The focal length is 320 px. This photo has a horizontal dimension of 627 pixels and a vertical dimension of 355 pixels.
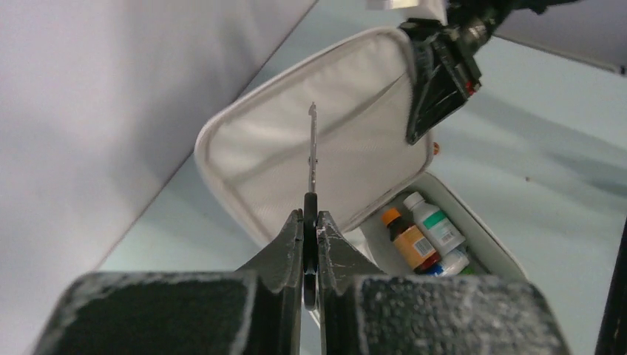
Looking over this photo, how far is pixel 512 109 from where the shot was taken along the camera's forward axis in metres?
0.60

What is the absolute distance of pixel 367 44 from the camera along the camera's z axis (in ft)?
1.02

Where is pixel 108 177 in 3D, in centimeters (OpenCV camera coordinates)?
(-31.0, 0.0, 47.1)

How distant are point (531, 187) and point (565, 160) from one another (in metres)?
0.09

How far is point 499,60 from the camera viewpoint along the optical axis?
2.122 feet

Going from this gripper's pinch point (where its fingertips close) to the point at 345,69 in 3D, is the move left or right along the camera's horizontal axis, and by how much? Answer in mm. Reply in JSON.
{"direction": "right", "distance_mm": 31}

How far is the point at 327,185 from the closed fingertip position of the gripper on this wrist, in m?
0.23

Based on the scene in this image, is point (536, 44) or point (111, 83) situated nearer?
point (111, 83)

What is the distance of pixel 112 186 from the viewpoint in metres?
0.48

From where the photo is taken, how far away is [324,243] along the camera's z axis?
101mm

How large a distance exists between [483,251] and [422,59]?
281 millimetres

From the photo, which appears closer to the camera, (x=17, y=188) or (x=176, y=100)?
(x=17, y=188)

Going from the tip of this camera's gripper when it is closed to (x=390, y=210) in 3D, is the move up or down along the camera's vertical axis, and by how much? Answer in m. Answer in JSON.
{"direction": "down", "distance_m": 0.031}

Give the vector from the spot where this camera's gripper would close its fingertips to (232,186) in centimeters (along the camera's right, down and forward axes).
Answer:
(-8.0, -1.1, 16.4)

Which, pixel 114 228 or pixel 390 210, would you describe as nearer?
pixel 390 210

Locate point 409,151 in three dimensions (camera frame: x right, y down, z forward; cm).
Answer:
(12.2, -3.4, 41.1)

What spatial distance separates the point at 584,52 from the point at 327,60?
66.5 cm

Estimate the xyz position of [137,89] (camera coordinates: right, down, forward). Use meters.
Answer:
(-0.254, -0.126, 0.450)

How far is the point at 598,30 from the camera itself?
0.64 meters

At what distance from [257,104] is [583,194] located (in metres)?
0.55

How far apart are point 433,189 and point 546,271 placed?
21.3 centimetres

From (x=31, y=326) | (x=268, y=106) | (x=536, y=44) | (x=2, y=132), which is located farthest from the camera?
(x=536, y=44)

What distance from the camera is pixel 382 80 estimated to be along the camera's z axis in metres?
0.34

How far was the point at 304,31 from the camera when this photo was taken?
73.0 cm

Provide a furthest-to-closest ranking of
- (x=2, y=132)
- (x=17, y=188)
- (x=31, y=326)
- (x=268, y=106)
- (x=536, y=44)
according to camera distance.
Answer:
1. (x=536, y=44)
2. (x=31, y=326)
3. (x=17, y=188)
4. (x=2, y=132)
5. (x=268, y=106)

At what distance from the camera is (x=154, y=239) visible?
1.797 ft

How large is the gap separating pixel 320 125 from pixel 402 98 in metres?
0.10
